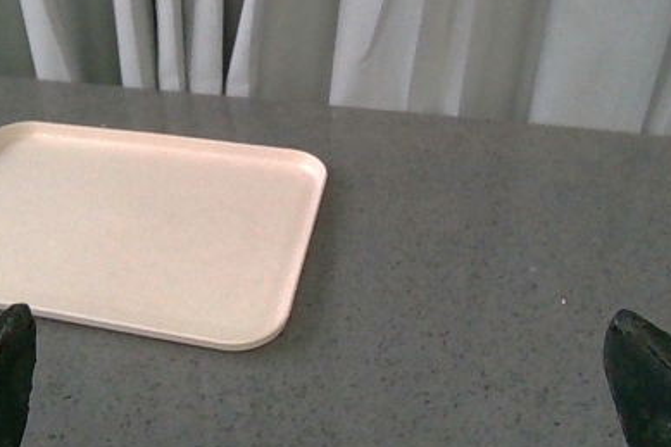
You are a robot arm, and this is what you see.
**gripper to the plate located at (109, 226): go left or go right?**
left

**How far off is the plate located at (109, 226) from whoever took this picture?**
52.7 centimeters

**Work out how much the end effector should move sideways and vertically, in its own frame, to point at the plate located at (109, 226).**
left: 12.8 centimeters and down: 22.9 centimeters

